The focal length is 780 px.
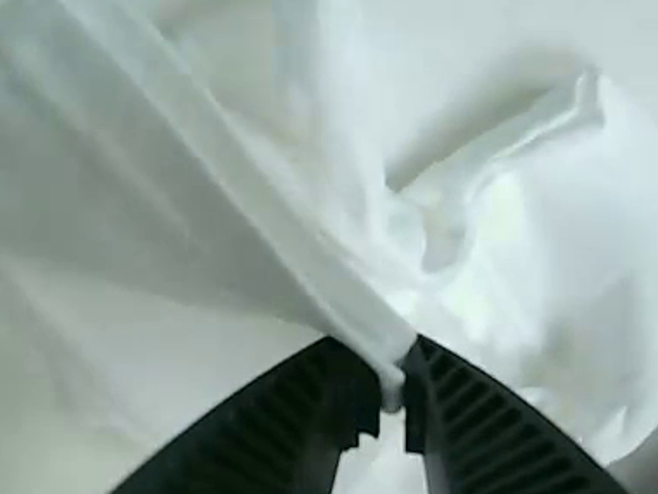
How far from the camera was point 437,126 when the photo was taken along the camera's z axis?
0.775ft

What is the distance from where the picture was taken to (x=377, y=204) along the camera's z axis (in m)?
0.206

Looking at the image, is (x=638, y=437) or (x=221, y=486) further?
(x=638, y=437)

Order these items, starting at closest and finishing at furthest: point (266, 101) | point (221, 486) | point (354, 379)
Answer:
point (221, 486)
point (354, 379)
point (266, 101)

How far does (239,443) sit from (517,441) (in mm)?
37

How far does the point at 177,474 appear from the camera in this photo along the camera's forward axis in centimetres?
9.9

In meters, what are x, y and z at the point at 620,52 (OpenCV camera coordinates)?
(0.092, -0.061, 0.237)

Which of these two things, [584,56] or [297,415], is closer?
[297,415]

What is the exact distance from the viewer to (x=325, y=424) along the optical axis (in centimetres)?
11.5

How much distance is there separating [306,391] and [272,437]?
1.3 cm

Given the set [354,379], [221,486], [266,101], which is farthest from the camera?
[266,101]

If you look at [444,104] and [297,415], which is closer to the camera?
[297,415]

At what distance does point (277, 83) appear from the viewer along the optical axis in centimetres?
20.7

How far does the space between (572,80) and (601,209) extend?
0.137 ft

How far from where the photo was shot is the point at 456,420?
0.109m

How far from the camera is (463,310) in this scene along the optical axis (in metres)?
0.216

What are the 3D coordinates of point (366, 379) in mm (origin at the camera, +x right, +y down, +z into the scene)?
(6, 22, 131)

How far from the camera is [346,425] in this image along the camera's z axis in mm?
126

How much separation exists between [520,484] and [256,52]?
5.76 inches

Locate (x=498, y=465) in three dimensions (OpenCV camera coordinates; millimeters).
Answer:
(22, 28, 99)

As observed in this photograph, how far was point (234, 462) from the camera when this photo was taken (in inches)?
4.01

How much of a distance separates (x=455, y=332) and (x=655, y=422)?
2.63 inches
